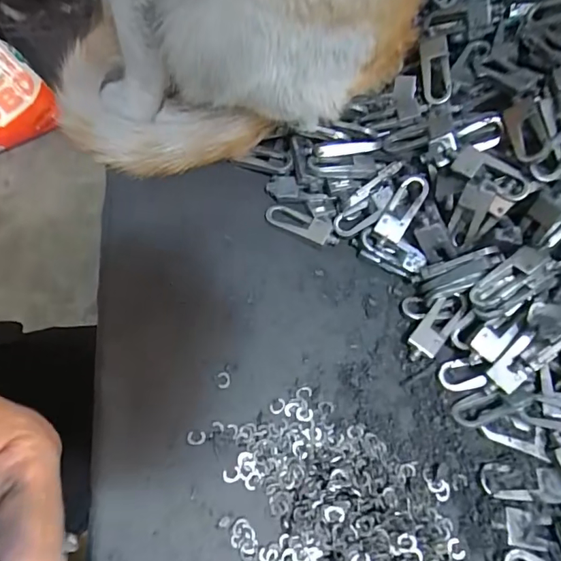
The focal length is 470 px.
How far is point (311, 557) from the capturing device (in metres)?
0.189

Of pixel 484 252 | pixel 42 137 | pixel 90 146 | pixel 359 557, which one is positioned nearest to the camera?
pixel 359 557

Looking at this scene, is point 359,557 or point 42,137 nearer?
point 359,557

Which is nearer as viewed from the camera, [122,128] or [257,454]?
[257,454]

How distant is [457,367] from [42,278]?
1105 mm

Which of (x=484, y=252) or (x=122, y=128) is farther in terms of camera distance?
(x=122, y=128)

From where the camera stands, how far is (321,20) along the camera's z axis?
204 millimetres

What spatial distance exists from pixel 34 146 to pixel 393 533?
49.70 inches

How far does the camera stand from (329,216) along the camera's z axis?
0.884 feet

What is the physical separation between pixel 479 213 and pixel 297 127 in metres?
0.112

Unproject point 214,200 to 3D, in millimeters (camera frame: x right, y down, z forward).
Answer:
(-39, -47, 272)

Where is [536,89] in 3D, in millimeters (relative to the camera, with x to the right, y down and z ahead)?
(132, -99, 241)

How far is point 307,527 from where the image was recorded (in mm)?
193

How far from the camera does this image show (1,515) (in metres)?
0.136

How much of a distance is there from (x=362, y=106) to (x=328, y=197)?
5.4cm

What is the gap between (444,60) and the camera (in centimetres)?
26.8

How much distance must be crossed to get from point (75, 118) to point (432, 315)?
0.226m

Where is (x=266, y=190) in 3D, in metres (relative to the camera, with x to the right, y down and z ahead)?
(-0.008, -0.054, 0.279)

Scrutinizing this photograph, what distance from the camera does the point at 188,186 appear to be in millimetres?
275

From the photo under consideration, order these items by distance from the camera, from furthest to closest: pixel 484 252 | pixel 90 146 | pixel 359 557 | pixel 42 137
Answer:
pixel 42 137, pixel 90 146, pixel 484 252, pixel 359 557

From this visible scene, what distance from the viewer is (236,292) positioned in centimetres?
24.6

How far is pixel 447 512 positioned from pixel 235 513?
0.093 meters

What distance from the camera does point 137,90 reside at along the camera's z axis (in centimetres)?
27.5
